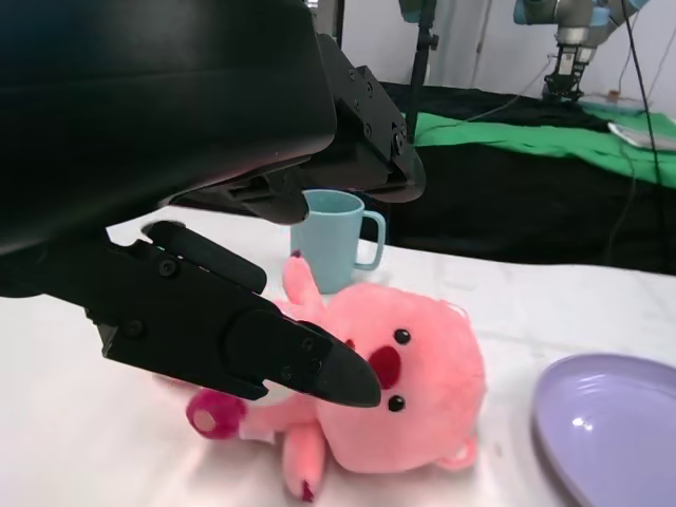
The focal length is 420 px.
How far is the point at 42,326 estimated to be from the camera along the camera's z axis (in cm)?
35.7

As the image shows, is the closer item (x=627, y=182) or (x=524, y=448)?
(x=524, y=448)

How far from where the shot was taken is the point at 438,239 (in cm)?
86.9

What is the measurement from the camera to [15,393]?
29.1cm

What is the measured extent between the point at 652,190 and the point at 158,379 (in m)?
0.881

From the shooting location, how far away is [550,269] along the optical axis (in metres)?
0.561

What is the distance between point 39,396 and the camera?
0.957 ft

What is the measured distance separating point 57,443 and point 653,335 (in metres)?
0.544

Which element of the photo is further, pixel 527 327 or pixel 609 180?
pixel 609 180

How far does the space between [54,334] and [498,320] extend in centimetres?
41.8

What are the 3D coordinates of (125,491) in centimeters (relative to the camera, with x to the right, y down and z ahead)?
(-12.6, 13.7, 23.9)

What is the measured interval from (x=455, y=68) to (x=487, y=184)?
85.8 centimetres

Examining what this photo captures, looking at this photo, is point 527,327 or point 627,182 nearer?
point 527,327

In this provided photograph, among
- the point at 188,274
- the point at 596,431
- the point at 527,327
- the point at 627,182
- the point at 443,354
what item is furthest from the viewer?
the point at 627,182

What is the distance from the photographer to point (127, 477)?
246 millimetres

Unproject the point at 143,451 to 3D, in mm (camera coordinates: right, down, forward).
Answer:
(-127, 126, 263)

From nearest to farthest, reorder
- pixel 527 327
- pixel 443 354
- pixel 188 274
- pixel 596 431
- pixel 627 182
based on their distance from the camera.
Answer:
1. pixel 188 274
2. pixel 443 354
3. pixel 596 431
4. pixel 527 327
5. pixel 627 182

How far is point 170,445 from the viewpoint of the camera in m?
0.270

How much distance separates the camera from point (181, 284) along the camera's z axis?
9.1cm

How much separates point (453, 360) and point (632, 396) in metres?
0.228

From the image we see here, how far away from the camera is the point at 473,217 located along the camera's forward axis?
84.4 centimetres

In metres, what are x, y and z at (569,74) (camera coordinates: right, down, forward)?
(0.622, -0.493, 1.141)

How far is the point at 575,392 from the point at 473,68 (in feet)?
4.577
